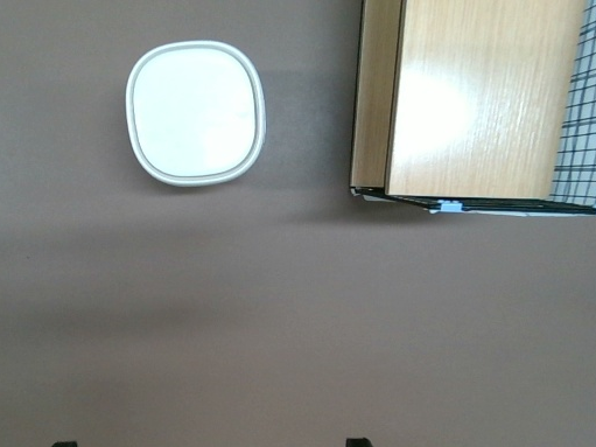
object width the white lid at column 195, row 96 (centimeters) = 13
